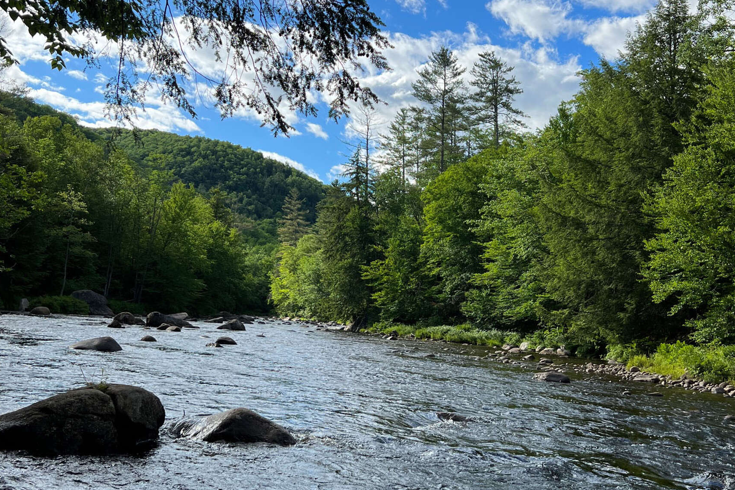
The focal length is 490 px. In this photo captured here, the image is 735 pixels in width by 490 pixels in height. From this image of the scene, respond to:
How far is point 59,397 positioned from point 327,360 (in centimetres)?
1223

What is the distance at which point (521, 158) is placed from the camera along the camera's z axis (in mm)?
29222

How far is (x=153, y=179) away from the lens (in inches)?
1985

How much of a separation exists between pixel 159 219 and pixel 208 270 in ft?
27.0

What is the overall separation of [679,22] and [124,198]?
44.3m

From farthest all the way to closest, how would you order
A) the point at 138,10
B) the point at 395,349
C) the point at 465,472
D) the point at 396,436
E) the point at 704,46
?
the point at 395,349, the point at 704,46, the point at 396,436, the point at 465,472, the point at 138,10

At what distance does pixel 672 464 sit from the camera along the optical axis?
7057 millimetres

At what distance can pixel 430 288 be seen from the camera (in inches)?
1556

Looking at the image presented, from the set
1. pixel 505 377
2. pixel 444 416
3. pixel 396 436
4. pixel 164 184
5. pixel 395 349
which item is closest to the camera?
pixel 396 436

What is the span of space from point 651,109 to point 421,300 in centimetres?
2300

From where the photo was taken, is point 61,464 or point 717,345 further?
point 717,345

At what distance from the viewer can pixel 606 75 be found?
2319 cm

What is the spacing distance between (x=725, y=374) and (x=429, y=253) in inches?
976

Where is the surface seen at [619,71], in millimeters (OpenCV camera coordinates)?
(11285, -7748, 21739)

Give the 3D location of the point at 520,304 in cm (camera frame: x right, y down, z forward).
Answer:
(880, 342, 2809)

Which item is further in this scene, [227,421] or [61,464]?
[227,421]

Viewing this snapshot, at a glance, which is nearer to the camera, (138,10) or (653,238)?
(138,10)

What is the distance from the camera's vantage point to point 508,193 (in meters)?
29.1

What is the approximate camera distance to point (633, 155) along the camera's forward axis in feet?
66.0

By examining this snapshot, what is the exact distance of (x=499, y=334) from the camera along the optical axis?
28.6 m

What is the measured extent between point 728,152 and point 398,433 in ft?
48.0

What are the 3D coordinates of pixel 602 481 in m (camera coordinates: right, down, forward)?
(2.98, 2.99, 6.19)

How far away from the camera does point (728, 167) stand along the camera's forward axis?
15.1 metres
